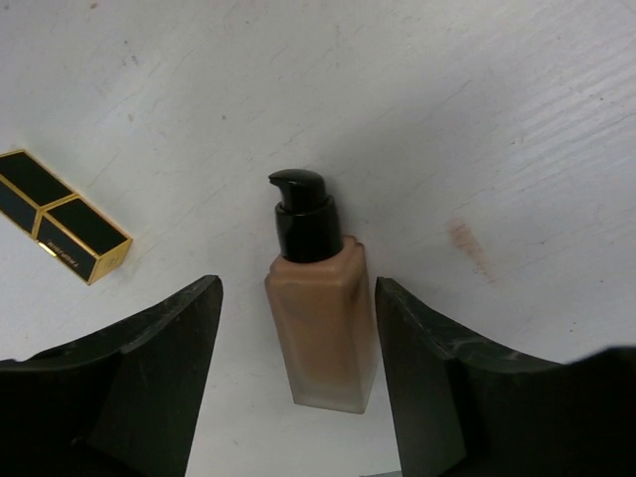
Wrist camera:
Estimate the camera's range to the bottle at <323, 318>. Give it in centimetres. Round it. 14 cm
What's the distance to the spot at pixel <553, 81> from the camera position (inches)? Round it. 5 in
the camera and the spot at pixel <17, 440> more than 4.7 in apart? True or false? false
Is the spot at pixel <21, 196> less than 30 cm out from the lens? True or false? true
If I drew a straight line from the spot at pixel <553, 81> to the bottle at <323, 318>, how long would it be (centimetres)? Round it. 11 cm
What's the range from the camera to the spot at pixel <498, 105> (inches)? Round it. 5 in
